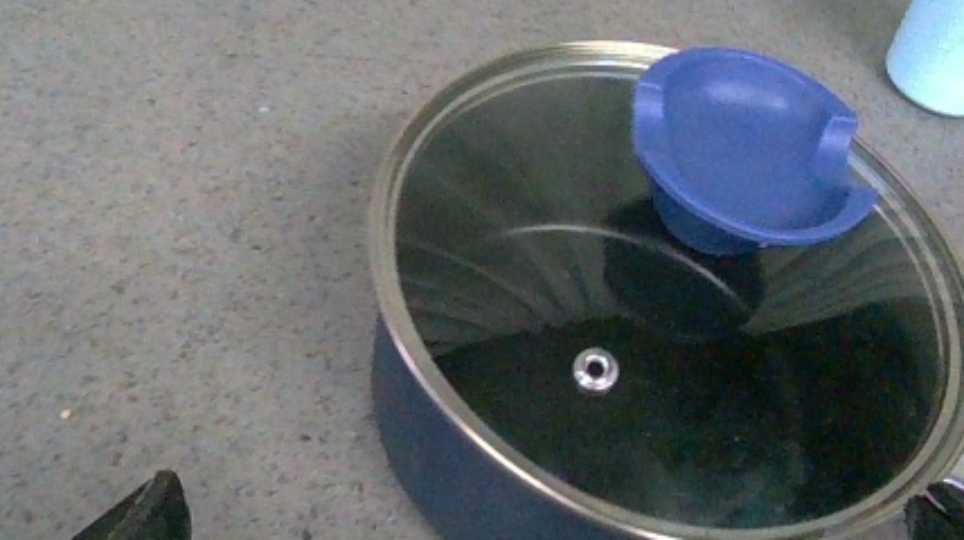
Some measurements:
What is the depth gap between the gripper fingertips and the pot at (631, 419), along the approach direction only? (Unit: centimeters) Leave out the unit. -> 17.2
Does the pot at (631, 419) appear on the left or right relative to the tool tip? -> right
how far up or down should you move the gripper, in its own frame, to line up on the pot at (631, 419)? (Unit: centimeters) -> 11.3 down
